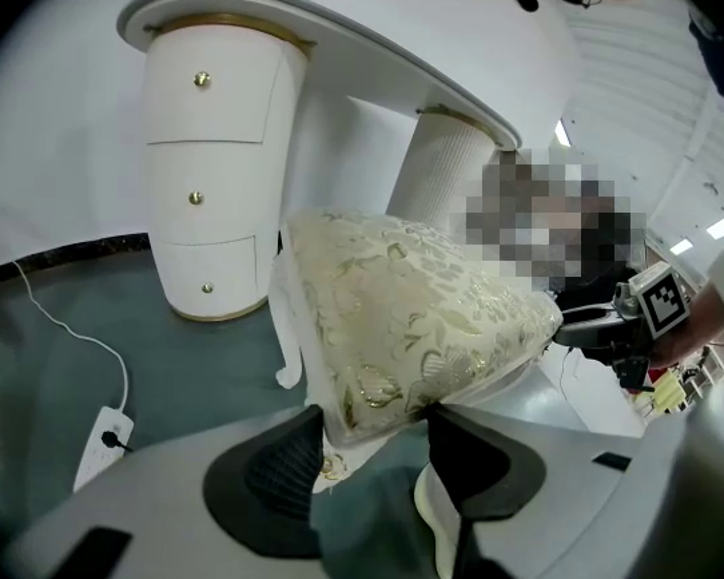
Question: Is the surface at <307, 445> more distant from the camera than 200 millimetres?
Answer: no

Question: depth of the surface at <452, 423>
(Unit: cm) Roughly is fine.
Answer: 8 centimetres

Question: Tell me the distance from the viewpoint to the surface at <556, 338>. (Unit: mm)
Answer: 193 millimetres

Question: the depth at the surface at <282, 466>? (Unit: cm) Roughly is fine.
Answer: 7 centimetres

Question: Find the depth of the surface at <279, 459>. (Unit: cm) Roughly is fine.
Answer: 7 centimetres

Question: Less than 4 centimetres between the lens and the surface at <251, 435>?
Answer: no

